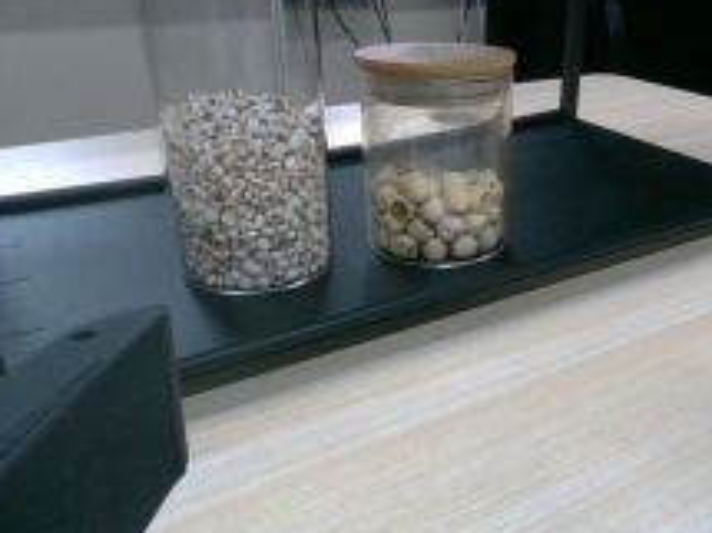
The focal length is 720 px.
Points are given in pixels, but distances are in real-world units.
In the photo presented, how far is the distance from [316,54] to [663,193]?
244mm

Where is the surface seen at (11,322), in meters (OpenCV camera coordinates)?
(-0.133, 0.022, 0.304)

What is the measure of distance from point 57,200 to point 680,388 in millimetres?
336

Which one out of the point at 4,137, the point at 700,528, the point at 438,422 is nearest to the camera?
the point at 700,528

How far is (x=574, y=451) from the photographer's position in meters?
0.230

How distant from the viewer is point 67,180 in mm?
497

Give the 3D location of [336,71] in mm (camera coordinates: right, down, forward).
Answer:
(-52, -594, 2228)

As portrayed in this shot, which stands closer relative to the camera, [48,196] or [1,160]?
[48,196]

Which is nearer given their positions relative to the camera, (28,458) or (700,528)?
(28,458)

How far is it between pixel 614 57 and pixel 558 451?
1.237 m

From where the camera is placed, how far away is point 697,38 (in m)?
1.113

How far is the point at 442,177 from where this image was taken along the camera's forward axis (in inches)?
12.72

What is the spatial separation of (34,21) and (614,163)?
1652 mm

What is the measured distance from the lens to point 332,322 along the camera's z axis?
284 mm

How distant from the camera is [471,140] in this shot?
12.52 inches

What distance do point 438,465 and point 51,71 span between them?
1.834 meters

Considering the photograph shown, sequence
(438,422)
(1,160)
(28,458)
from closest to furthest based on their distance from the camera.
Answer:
(28,458) → (438,422) → (1,160)

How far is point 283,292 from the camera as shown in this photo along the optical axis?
1.050 feet

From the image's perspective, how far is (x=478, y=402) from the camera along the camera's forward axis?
25.7 cm

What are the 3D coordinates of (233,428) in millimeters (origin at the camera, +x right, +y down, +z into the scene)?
(-40, 55, 252)

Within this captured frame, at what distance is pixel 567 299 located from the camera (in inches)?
12.87

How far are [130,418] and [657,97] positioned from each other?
0.738 metres

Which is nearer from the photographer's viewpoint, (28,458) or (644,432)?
(28,458)
